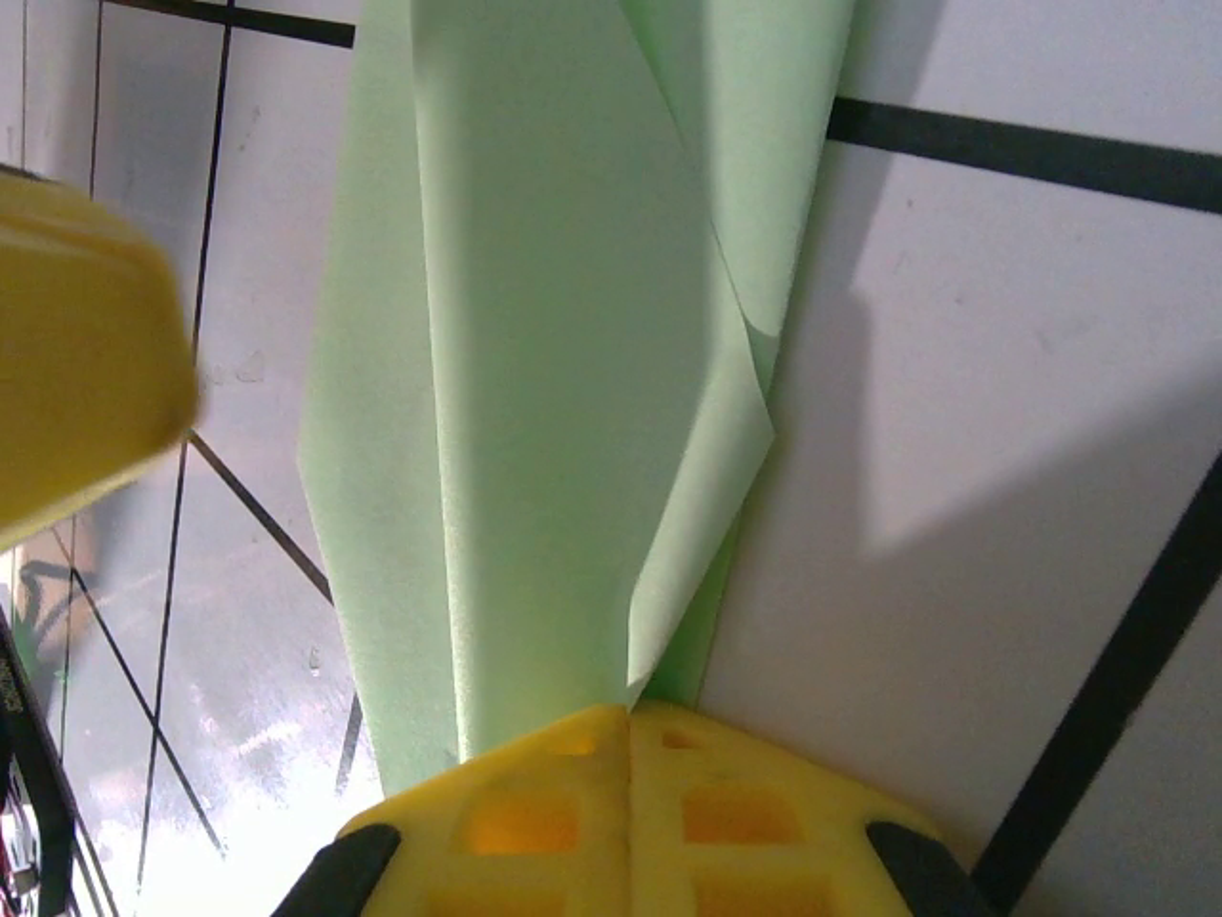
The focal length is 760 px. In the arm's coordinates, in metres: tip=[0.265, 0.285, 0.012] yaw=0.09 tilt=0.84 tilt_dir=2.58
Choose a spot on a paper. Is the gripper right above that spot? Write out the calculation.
Paper: at (575, 190)
Going straight down, the gripper lands at: (646, 737)
Offset right in the image ~ 0.001 m
Offset up in the image ~ 0.066 m
Image right, in the arm's axes = (cos(yaw), sin(yaw)) = (cos(0.09), sin(0.09)) = (0.996, 0.090)
Image up, in the arm's axes = (-sin(yaw), cos(yaw)) = (-0.090, 0.996)
Move = offset right * image right + offset up * image up = 0.001 * (0.996, 0.090) + 0.066 * (-0.090, 0.996) = (-0.005, 0.066) m
Target = tip + move = (0.265, 0.285) + (-0.005, 0.066) = (0.260, 0.351) m
Distance to move = sqrt((-0.005)**2 + 0.066**2) = 0.066 m
Lined up (within 0.02 m)? 0.066 >= 0.02, so no
